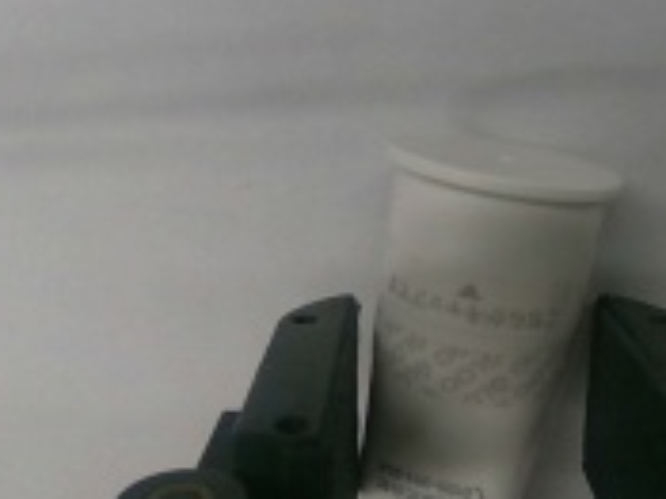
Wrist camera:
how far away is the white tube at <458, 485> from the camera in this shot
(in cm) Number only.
8.1
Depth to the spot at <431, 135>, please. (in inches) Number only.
4.2
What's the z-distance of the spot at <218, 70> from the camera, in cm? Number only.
11.8
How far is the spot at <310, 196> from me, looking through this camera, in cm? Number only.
11.7
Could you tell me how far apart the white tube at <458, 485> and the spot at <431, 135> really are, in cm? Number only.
4.6
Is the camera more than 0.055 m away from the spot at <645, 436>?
Yes.
